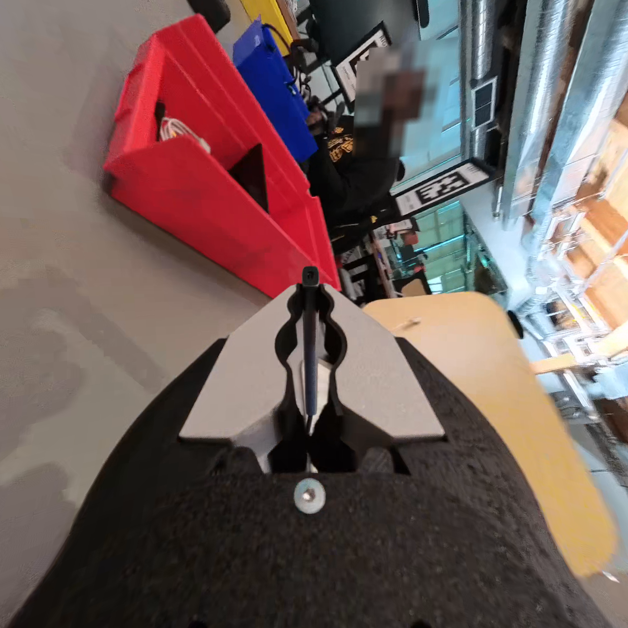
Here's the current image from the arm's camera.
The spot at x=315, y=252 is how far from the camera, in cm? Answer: approximately 45.1cm
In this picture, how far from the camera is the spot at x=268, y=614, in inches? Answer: approximately 1.5in
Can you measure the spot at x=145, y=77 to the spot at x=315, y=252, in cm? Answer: approximately 28.5cm
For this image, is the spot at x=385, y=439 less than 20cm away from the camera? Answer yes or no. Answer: yes
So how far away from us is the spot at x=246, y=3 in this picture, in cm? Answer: approximately 101.6cm
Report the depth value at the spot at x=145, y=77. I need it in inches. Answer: approximately 9.5in
